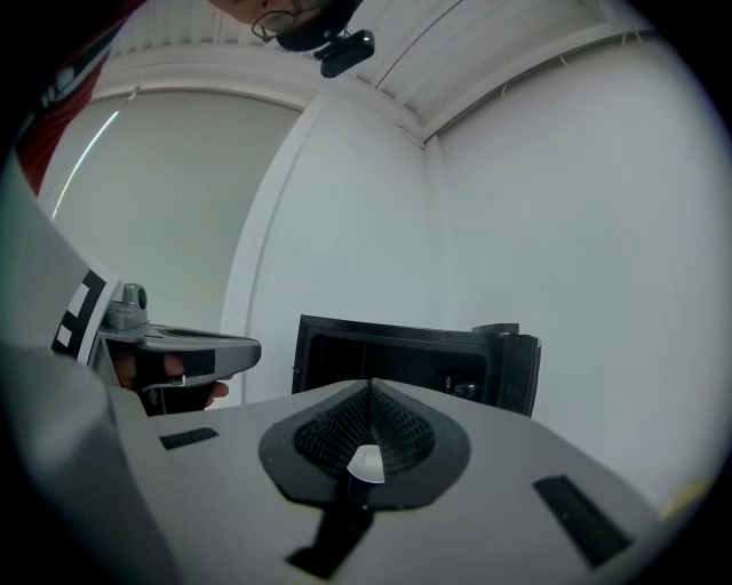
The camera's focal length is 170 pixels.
Weighing the surface at 410,313 against the surface at 271,384 for camera distance, the nearer is the surface at 271,384.
Between the surface at 276,209 and the surface at 436,246, the more distant from the lens is the surface at 436,246.
The surface at 447,178 lies at roughly 1.159 metres from the camera.
